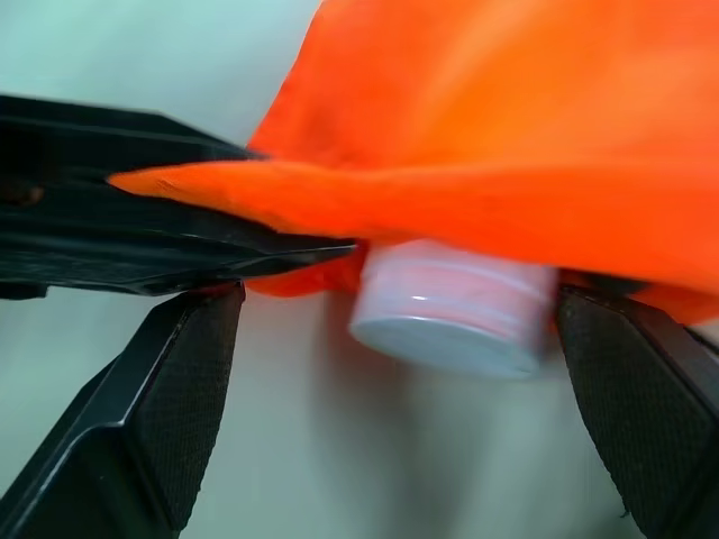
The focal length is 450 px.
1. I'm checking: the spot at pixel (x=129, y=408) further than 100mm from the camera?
no
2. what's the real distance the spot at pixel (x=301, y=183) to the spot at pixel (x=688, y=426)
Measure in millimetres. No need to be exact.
63
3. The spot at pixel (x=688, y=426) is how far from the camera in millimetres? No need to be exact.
58
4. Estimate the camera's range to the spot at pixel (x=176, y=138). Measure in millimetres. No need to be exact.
66
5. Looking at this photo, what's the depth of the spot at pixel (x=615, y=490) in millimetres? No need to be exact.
84
